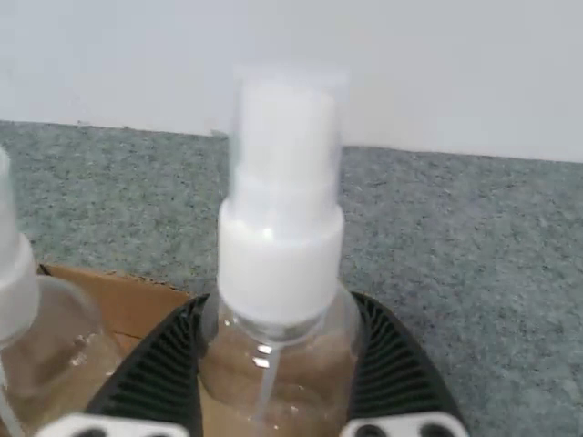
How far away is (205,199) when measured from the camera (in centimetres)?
27.0

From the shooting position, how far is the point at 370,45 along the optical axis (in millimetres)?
281

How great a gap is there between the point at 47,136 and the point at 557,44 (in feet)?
1.200

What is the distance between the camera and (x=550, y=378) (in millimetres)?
207

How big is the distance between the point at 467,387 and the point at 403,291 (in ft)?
0.188

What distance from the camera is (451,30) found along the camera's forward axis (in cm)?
27.4

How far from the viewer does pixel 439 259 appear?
0.252m

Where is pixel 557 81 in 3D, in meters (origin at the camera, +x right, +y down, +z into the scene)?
(0.187, -0.100, 0.299)

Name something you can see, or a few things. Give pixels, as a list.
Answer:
- held bottle (278, 264)

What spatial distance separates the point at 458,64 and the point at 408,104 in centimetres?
4.2

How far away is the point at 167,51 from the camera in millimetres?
281

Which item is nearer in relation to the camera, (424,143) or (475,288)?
(475,288)

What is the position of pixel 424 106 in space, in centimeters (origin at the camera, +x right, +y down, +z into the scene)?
(9.5, -8.6, 31.0)

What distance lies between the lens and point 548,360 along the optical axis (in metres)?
0.213

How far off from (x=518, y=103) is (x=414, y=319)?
19.4 cm

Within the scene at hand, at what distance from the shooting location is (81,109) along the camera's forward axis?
0.306 metres
